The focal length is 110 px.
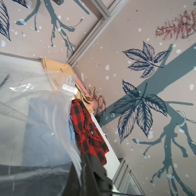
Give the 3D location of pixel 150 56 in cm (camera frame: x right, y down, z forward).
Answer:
(27.1, -20.9, 63.8)

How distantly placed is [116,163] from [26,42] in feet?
2.656

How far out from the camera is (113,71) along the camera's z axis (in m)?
0.733

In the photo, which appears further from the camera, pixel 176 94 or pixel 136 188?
pixel 136 188

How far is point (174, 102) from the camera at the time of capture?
617 millimetres

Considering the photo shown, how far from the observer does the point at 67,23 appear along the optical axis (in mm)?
609

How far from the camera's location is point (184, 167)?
24.72 inches

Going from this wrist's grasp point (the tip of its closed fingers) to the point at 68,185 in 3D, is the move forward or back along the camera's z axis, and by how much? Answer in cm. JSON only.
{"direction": "back", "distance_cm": 3.2}

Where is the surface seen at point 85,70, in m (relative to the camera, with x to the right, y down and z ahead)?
(-0.100, -0.193, 0.826)

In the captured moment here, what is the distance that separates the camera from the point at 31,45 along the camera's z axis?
56.0cm

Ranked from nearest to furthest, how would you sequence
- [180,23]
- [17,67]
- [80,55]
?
[17,67], [180,23], [80,55]

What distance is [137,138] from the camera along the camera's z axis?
71.4cm

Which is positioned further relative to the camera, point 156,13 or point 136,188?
point 136,188

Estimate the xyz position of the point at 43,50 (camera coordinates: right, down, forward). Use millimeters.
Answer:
(-342, -281, 632)

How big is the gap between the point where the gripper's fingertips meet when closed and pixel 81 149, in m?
0.421

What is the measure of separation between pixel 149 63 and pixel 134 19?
0.253 meters

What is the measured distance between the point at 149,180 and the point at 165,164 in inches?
5.37

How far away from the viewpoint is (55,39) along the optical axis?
638mm

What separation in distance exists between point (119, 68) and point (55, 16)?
17.72 inches

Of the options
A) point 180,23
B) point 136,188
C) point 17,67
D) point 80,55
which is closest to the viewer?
point 17,67

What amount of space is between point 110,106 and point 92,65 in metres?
0.304

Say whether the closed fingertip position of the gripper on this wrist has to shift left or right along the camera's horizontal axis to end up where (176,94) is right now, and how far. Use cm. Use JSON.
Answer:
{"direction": "right", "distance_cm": 38.8}

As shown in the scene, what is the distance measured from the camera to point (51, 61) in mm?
662

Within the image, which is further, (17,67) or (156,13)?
(156,13)

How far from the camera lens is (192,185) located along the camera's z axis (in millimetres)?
619

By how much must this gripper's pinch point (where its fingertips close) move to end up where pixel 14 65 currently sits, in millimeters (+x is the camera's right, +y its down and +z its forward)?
(-376, -191, 360)

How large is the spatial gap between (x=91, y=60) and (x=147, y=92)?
1.336 ft
